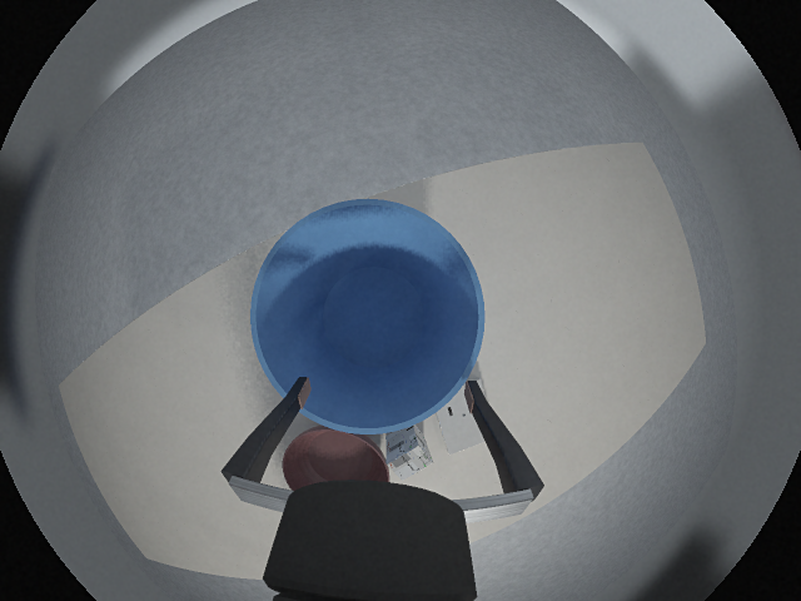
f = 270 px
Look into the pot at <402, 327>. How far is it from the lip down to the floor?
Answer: approx. 0.14 m
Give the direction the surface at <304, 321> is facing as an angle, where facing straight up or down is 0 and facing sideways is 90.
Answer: approx. 82°
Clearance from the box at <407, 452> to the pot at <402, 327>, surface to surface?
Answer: approx. 0.06 m
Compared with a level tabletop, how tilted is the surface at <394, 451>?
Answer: approx. 89°
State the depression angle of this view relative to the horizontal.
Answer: approx. 85°
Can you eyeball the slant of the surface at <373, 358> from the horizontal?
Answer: approx. 0°
